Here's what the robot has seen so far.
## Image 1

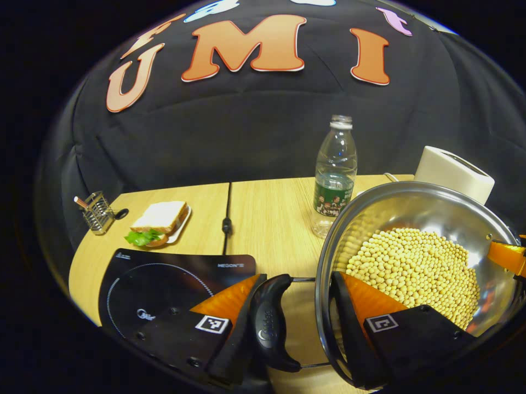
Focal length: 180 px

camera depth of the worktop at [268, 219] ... 343mm.
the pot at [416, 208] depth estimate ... 162mm.
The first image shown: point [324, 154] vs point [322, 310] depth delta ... 129mm.
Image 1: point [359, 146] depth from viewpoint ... 487mm.
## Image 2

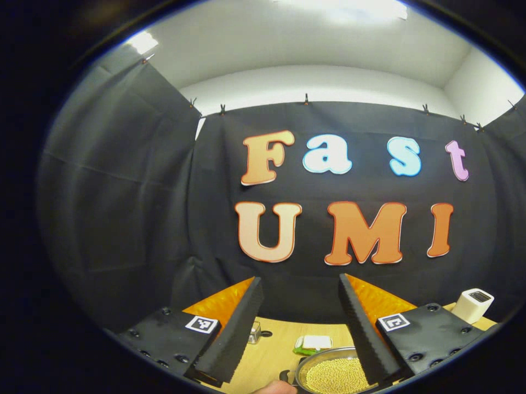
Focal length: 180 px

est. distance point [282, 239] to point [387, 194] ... 513mm.
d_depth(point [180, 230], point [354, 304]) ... 802mm.
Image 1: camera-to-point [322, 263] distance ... 109mm.
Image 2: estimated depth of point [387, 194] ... 623mm.
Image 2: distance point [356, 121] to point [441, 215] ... 725mm.
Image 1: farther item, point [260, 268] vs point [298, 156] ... Point [298, 156].
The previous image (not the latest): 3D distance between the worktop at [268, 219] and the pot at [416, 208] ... 261mm.
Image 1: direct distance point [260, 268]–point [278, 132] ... 390mm.
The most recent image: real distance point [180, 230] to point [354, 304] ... 964mm.
